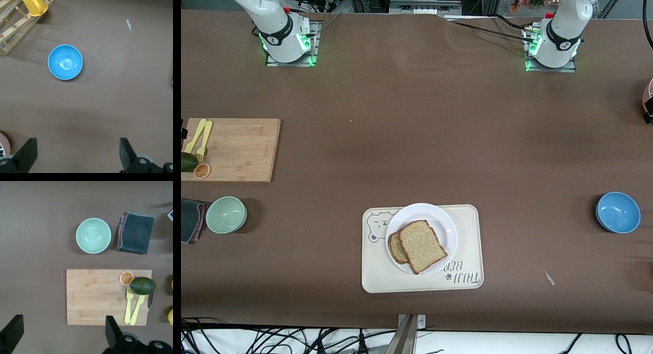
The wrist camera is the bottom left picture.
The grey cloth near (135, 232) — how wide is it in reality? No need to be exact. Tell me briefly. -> 12cm, roughly.
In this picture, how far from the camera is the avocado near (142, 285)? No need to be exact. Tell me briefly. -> 48cm from the camera.
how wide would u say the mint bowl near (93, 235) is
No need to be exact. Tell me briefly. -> Maybe 12cm.
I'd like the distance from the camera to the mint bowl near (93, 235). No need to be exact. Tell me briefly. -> That's 52cm.
